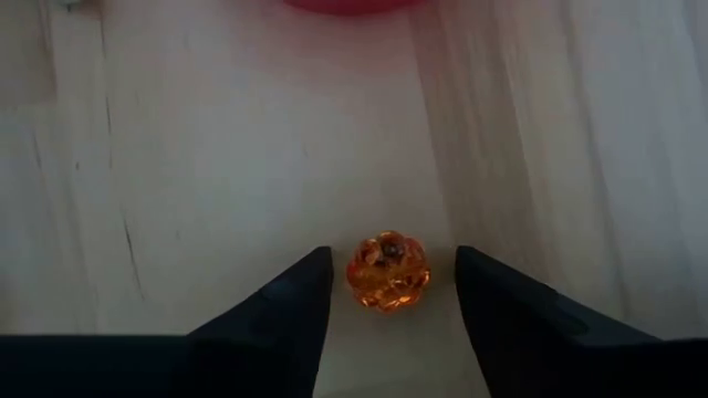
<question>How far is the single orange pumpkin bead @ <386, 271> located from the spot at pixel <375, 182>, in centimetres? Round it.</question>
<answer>3</answer>
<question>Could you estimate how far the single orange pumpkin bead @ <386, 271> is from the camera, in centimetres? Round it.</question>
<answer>10</answer>
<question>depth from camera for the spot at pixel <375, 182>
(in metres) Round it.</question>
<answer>0.11</answer>
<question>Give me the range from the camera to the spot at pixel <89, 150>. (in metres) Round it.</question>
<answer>0.11</answer>
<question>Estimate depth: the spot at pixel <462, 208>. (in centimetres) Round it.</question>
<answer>11</answer>
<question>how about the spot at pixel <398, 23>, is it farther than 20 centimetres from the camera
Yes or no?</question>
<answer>No.</answer>
